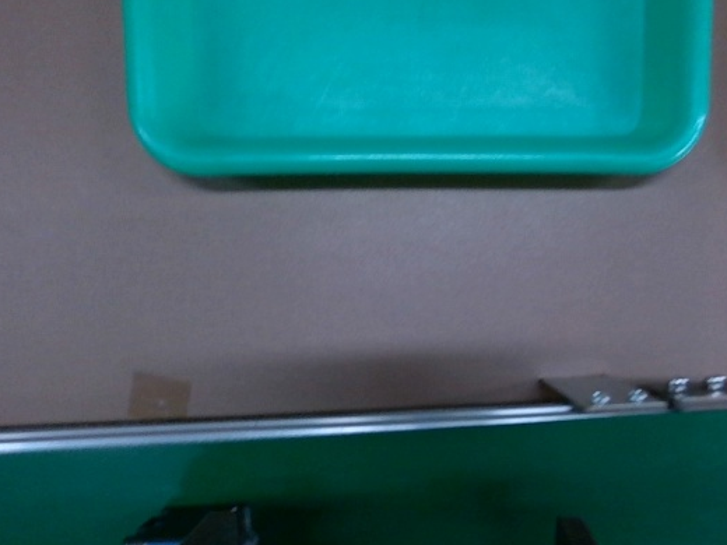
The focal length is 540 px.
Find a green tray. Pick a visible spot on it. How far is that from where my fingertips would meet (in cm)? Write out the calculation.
Where the fingertips would meet: pixel (401, 530), depth ≈ 16.4 cm
Green tray: pixel (255, 85), depth ≈ 25.3 cm
Forward = object depth - fingertip depth = 25.3 - 16.4 = 8.9 cm
Right of the fingertips ≈ -7.5 cm
Down from the fingertips ≈ -17.6 cm
Distance = √(forward² + right² + down²) = √(8.9² + (-7.5)² + (-17.6)²) = 21.1 cm
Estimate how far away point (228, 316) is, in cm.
26.3
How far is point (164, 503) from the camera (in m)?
0.200
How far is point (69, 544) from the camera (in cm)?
20.1
